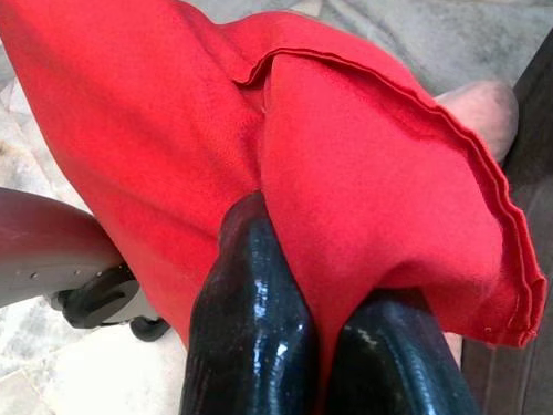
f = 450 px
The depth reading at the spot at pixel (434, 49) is 904 mm.
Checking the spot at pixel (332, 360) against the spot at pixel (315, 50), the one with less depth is the spot at pixel (332, 360).
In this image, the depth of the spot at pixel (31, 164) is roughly 886 mm.
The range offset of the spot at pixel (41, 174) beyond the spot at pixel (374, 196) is 810 mm.
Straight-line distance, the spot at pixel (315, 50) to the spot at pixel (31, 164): 944 mm.
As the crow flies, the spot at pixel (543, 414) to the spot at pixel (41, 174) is 887 mm.
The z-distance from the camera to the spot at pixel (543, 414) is 319 mm.
